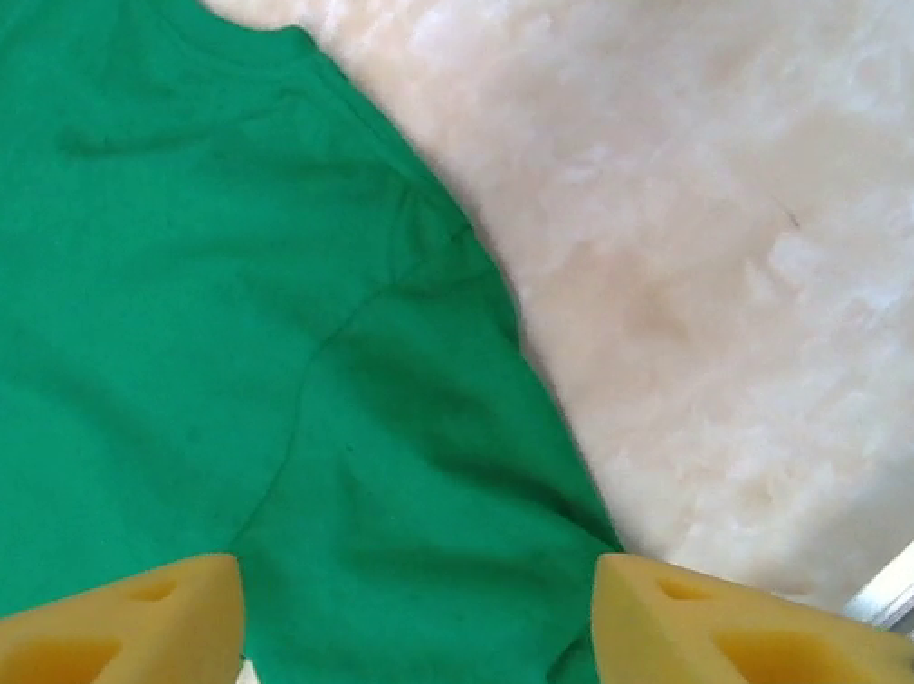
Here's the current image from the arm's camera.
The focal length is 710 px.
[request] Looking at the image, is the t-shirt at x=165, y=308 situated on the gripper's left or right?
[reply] Left, no doubt.
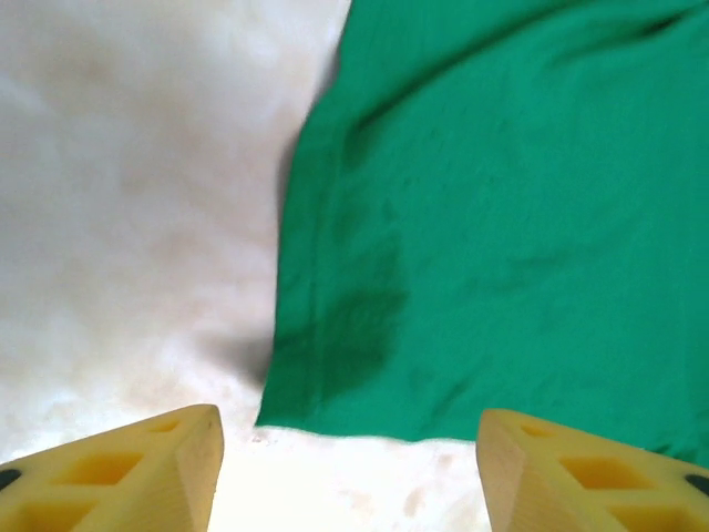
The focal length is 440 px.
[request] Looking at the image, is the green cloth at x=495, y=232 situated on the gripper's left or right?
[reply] Right, no doubt.
